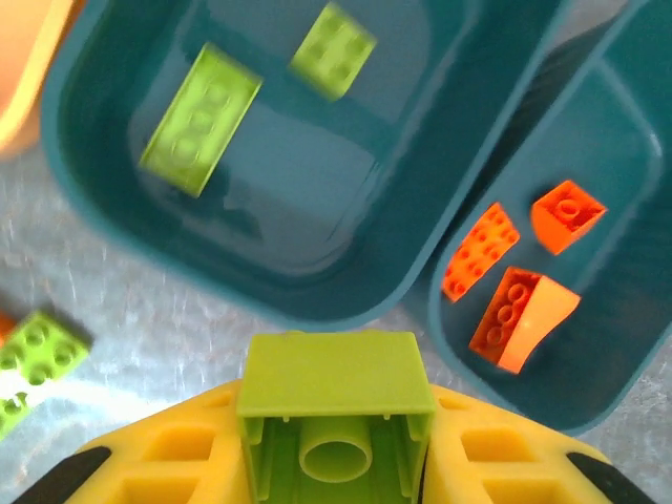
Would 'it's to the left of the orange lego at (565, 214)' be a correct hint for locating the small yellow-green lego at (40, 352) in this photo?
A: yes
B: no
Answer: A
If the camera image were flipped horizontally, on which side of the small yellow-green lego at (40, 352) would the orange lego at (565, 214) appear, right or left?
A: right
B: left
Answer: B
